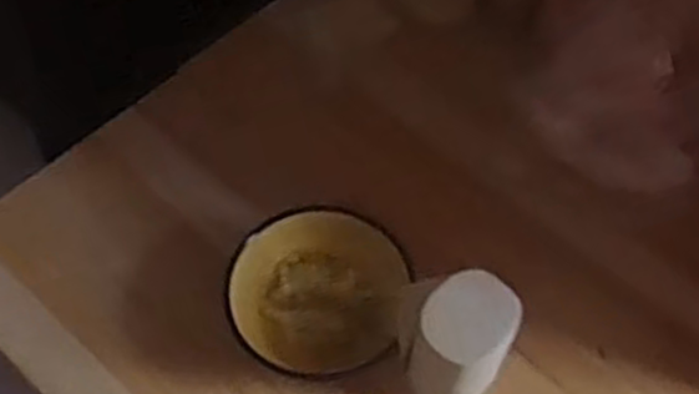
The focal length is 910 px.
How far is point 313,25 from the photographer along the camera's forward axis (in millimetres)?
1044

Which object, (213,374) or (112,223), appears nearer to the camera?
(213,374)

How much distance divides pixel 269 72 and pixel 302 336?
31.5 centimetres

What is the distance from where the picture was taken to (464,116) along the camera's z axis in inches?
39.45

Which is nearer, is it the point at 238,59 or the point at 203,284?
the point at 203,284

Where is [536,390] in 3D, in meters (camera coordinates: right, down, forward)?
(0.180, 0.186, 0.876)

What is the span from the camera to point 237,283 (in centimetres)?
85.2

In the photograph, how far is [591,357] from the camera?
0.913m

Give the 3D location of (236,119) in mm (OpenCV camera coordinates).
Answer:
(-126, -87, 1020)

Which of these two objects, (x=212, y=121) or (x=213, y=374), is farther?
(x=212, y=121)

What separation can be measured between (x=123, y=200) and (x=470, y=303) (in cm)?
41.5

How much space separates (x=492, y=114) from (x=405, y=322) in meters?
0.286

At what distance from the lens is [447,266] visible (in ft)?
3.068

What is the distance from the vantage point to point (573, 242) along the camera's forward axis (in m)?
0.969

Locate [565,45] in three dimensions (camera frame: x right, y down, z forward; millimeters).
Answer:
(227, -159, 950)

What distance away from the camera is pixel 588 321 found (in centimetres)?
93.1

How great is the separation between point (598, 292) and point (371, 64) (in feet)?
1.155

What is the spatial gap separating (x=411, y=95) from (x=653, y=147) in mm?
265

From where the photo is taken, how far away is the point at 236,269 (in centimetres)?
85.4

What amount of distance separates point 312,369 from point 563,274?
28.2 centimetres

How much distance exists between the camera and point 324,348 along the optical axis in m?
0.876
